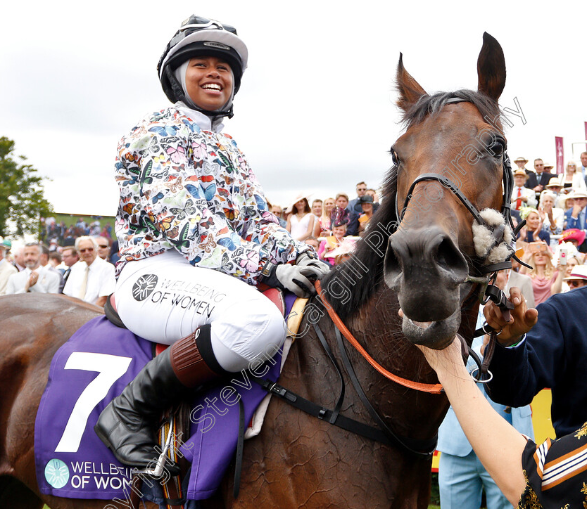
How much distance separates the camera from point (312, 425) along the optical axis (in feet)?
6.83

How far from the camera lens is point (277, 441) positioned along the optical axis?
211 centimetres

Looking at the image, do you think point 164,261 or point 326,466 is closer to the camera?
point 326,466

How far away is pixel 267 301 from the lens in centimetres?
220

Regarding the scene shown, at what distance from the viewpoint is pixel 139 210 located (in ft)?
8.12

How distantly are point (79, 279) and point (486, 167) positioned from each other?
664 centimetres

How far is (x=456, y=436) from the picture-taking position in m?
3.80

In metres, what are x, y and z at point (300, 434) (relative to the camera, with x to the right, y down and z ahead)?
(0.03, 0.72, 2.08)

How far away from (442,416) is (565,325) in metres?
0.61

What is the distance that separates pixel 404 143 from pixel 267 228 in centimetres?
107

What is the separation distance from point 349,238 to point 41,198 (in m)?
44.8

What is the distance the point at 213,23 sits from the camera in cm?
278

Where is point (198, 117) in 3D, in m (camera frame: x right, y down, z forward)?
(-0.49, -0.71, 2.69)

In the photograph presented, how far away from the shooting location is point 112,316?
8.68 ft

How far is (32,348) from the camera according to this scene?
2.86 metres

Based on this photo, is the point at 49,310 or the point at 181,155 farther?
the point at 49,310

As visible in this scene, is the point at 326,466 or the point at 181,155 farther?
the point at 181,155

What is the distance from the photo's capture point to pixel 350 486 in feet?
6.45

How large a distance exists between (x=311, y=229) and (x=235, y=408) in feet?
23.4

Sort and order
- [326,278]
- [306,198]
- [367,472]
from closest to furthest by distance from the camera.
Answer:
[367,472] → [326,278] → [306,198]

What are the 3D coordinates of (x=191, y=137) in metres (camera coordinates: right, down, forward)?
(-0.50, -0.57, 2.54)

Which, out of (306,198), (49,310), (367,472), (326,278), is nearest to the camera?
(367,472)

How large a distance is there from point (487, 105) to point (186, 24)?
5.42 ft
